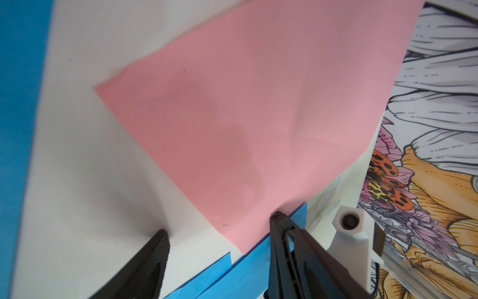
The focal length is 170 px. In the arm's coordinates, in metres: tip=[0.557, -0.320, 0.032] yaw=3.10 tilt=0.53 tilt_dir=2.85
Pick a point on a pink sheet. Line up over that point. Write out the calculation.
Pink sheet: pixel (253, 107)
Where the gripper would land: (217, 208)
Gap right in the picture ~ 0.023 m
Gap up in the picture ~ 0.062 m
Picture right, in the arm's axes = (cos(yaw), sin(yaw)) = (cos(3.10), sin(3.10)) = (-0.999, 0.042)
Picture up, in the arm's axes = (-sin(yaw), cos(yaw)) = (-0.042, -0.999)
Move = gap right * picture right + gap up * picture up = 0.023 * (-0.999, 0.042) + 0.062 * (-0.042, -0.999) = (-0.026, -0.061) m
Goal = tip + move = (0.557, -0.320) + (-0.026, -0.061) = (0.531, -0.381) m
Length of the move = sqrt((-0.026)**2 + (-0.061)**2) = 0.066 m
Lined up before moving (within 0.02 m)? 0.066 >= 0.02, so no
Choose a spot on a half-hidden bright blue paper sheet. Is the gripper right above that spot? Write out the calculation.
Half-hidden bright blue paper sheet: pixel (196, 285)
Where the gripper would land: (217, 208)
Gap right in the picture ~ -0.026 m
Gap up in the picture ~ -0.078 m
Picture right, in the arm's axes = (cos(yaw), sin(yaw)) = (cos(3.10), sin(3.10)) = (-0.999, 0.042)
Picture up, in the arm's axes = (-sin(yaw), cos(yaw)) = (-0.042, -0.999)
Move = gap right * picture right + gap up * picture up = -0.026 * (-0.999, 0.042) + (-0.078) * (-0.042, -0.999) = (0.029, 0.077) m
Goal = tip + move = (0.557, -0.320) + (0.029, 0.077) = (0.586, -0.243) m
Length of the move = sqrt(0.029**2 + 0.077**2) = 0.082 m
Lined up (within 0.02 m)? 0.082 >= 0.02, so no
